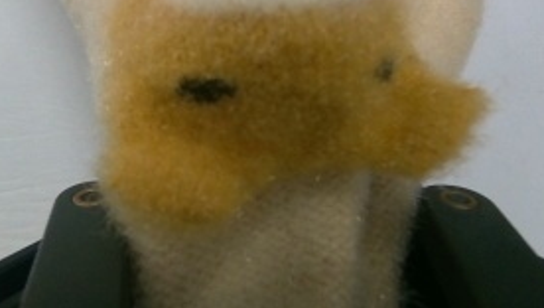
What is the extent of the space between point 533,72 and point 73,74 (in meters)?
0.147

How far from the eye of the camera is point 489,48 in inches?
5.85

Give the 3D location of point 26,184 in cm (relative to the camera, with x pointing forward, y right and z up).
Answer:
(11.2, -6.8, -0.9)

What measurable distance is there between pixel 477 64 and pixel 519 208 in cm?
4.7

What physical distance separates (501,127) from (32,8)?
0.495ft

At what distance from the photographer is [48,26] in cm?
12.2

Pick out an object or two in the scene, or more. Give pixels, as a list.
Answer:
- cream cuff (269,299)
- orange fur (269,113)

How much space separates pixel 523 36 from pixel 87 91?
0.470ft

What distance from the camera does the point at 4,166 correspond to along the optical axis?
0.112m

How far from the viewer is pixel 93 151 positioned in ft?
0.385

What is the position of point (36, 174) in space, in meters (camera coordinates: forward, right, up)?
(0.113, -0.066, -0.006)

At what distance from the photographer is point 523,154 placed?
14.2cm

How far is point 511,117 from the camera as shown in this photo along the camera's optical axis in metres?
0.144

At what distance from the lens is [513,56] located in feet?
0.491

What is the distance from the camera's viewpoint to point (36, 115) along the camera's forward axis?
4.58 inches
